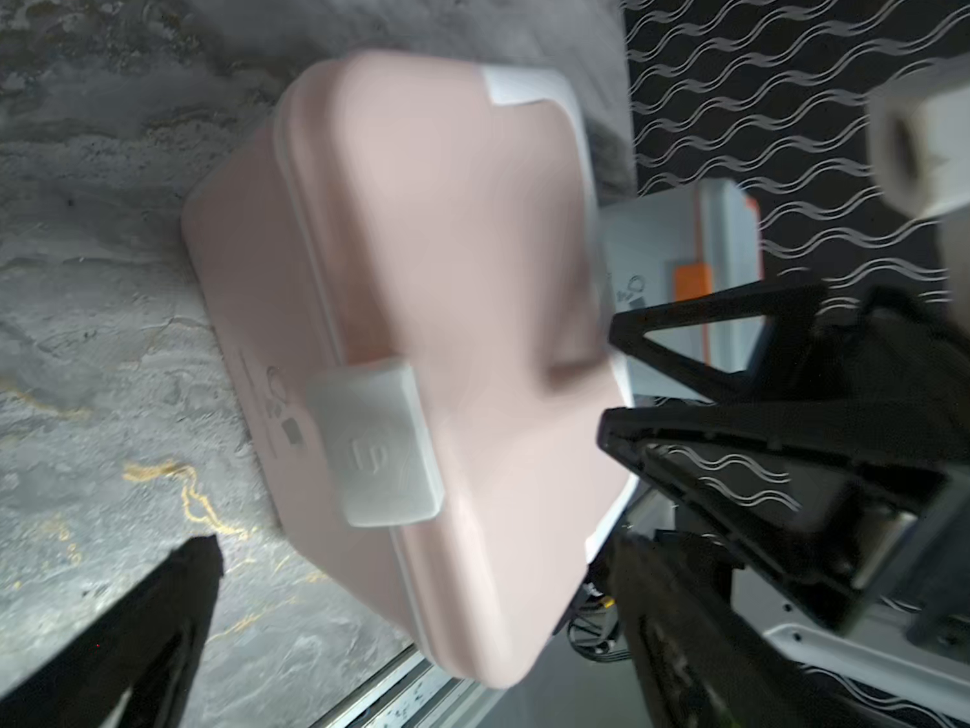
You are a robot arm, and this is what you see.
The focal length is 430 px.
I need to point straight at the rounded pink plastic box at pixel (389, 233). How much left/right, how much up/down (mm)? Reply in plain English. To aim the arm at the rounded pink plastic box at pixel (389, 233), jog it 9 mm to the left and 51 mm up.
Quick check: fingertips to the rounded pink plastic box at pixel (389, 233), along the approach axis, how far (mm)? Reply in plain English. Along where the gripper points, the separation between its tips and the rounded pink plastic box at pixel (389, 233) is 64 mm.
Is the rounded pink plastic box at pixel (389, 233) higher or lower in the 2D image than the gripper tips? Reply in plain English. The rounded pink plastic box at pixel (389, 233) is higher in the 2D image.
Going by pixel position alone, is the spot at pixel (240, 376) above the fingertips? Yes.
